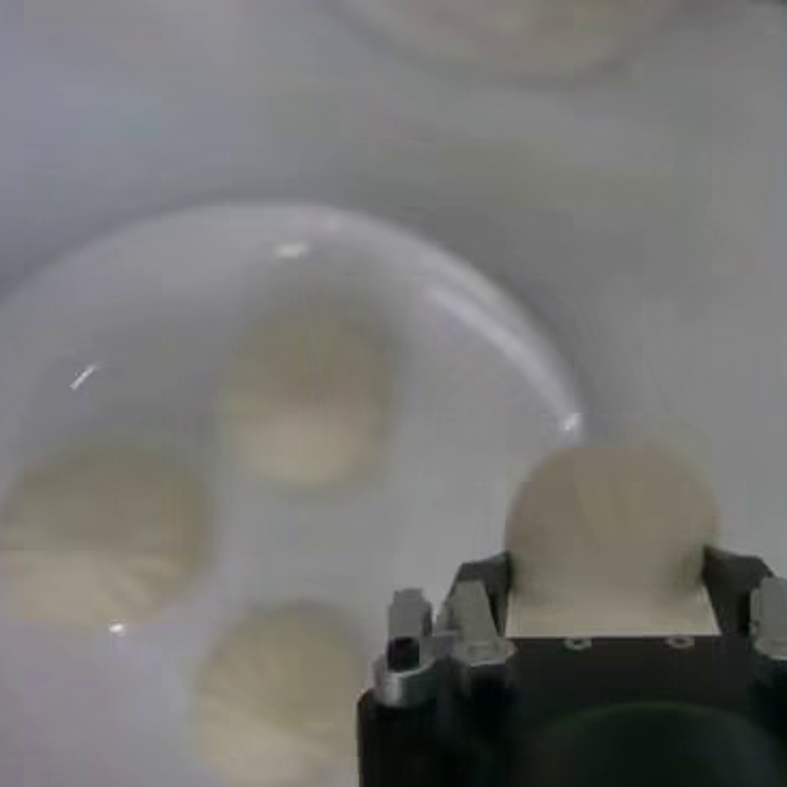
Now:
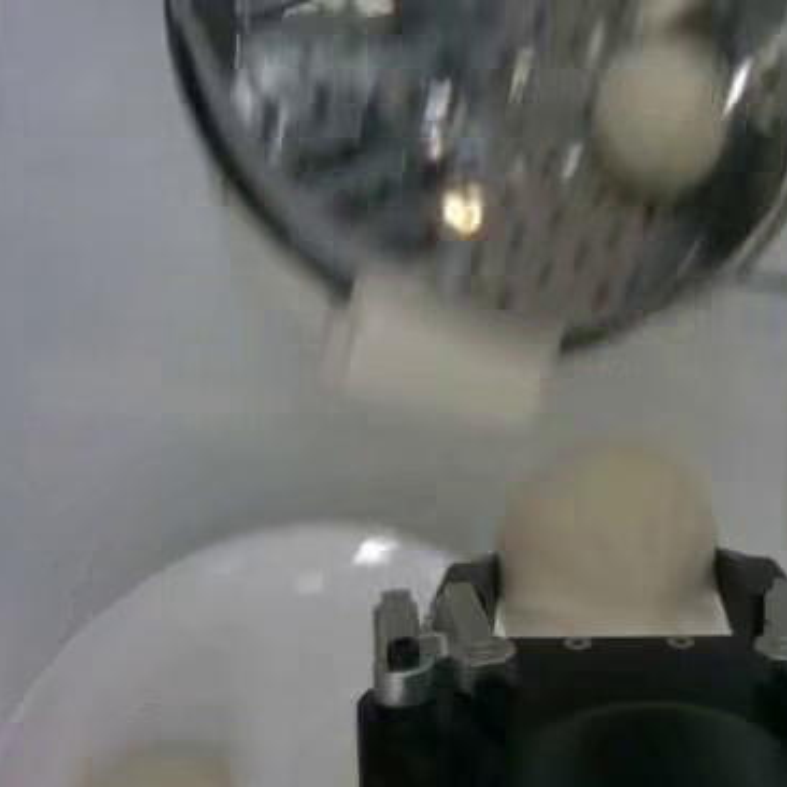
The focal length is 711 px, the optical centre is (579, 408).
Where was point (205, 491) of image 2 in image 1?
[182, 158]
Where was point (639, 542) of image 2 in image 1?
moved
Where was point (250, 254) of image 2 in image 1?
out of view
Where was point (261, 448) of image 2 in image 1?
[252, 117]
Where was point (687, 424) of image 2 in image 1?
[761, 176]
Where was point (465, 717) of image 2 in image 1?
on the gripper
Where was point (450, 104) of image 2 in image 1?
out of view
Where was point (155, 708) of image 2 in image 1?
[117, 404]
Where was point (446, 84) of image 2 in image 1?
out of view
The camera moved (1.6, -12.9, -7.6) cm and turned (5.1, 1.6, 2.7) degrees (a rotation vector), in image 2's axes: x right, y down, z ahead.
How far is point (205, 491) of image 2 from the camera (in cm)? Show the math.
In image 1: (182, 158)
Lens distortion: small
With the camera's turn undone = (182, 158) rotated by (-5.1, -1.6, -2.7) degrees = (156, 243)
Parallax in y = 243 - 491 = -248 px
Pixels from centre = 243 - 408 = -165 px
Depth = (focal length · move down - pixels from centre · move ahead) / parallax = (711 · (-12.9) - (-165) · (-7.6)) / (-248) = (-9171.9 - 1254) / (-248) = -10425.9 / (-248) = 42.0 cm
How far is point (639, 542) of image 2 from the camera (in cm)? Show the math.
In image 1: it moved, so can't triangulate
Estimated depth ≈ 23.2 cm
